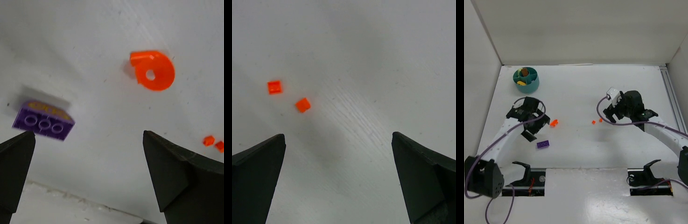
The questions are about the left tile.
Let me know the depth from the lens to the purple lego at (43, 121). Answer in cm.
20.6
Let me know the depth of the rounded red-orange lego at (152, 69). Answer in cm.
21.7
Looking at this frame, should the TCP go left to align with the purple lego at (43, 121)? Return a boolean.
True
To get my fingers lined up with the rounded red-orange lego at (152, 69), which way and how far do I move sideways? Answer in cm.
right 7.6
